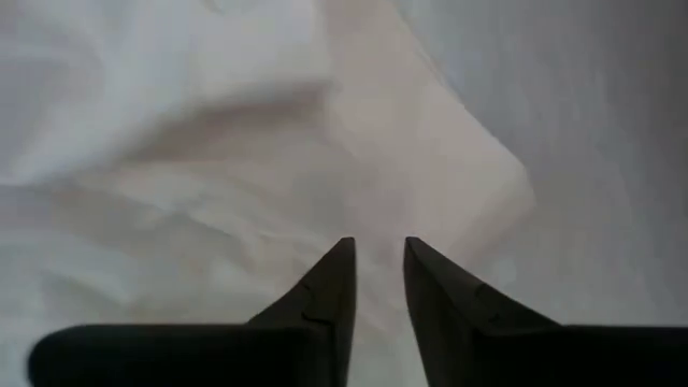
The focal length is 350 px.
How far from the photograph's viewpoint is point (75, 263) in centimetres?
13.0

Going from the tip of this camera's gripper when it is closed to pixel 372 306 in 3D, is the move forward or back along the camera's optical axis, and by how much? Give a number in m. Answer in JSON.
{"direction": "forward", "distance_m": 0.029}

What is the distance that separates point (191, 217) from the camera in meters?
0.133

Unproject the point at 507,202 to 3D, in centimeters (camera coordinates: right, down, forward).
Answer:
(6.6, 0.3, 14.2)

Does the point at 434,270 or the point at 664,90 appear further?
the point at 664,90

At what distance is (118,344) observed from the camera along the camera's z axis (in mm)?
34

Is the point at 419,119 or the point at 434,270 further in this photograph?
the point at 419,119

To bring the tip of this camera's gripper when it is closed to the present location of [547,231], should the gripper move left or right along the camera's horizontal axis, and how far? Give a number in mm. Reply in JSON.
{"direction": "right", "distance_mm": 73}

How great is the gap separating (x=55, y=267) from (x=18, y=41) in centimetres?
8.4

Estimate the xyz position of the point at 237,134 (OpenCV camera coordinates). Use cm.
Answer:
(-4.2, -2.3, 13.3)

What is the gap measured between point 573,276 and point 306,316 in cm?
13.4

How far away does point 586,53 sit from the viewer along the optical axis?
0.474 feet

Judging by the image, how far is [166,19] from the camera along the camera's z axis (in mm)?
130

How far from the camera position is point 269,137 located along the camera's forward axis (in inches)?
5.29

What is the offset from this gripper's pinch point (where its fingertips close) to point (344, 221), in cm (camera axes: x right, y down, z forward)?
(-1.1, -0.8, 2.8)

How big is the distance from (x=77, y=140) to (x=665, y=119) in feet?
0.779

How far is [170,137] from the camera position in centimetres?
13.1

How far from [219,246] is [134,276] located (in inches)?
1.33

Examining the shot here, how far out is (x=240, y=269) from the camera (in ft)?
0.441

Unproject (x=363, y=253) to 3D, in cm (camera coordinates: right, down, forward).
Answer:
(0.7, 2.3, 13.8)

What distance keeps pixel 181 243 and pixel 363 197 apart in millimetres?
72

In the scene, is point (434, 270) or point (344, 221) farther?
point (344, 221)

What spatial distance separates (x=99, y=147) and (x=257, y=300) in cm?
8.3

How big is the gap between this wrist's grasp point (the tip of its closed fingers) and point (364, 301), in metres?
0.038

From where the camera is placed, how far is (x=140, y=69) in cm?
12.9
